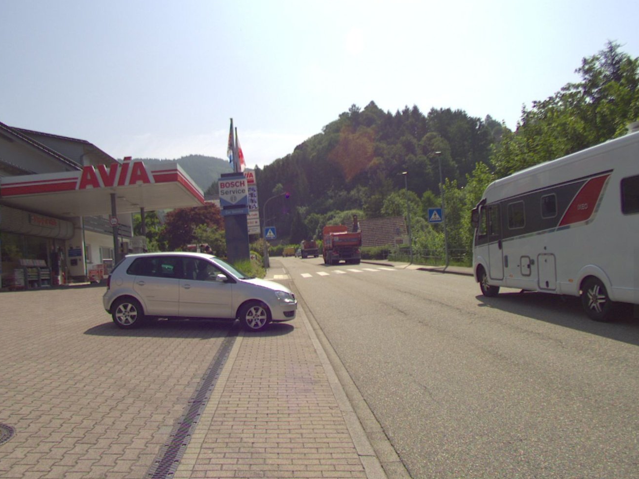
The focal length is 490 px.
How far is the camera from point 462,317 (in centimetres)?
961

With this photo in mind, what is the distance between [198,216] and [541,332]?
4914cm

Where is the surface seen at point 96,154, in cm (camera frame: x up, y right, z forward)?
(549, -1469, 3099)

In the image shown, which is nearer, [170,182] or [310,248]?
[170,182]

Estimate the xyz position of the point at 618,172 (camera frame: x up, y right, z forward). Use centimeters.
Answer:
(95, 439, 776)

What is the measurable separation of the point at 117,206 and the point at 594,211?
73.4 feet

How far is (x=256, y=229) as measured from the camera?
30588 mm

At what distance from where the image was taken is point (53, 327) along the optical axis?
351 inches

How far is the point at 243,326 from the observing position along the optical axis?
9.07 metres

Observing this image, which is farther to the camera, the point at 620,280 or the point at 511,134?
the point at 511,134

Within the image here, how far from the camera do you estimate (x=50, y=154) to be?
27.0 m

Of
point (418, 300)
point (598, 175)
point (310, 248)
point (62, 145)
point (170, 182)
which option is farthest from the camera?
point (310, 248)

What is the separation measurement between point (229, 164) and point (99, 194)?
19.7ft

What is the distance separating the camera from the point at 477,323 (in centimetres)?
881

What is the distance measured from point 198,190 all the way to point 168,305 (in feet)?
60.2

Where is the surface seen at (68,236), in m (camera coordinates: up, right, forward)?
(0.17, -14.62, 27.22)

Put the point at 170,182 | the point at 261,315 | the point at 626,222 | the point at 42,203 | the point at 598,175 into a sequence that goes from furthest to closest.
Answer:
the point at 42,203 > the point at 170,182 > the point at 261,315 > the point at 598,175 > the point at 626,222

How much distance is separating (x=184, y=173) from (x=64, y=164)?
8.95m

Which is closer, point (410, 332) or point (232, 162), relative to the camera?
point (410, 332)

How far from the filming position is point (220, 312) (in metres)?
9.04

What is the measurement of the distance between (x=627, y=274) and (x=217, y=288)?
6504 millimetres

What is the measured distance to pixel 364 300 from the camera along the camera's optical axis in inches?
562

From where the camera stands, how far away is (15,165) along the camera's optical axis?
1091 inches
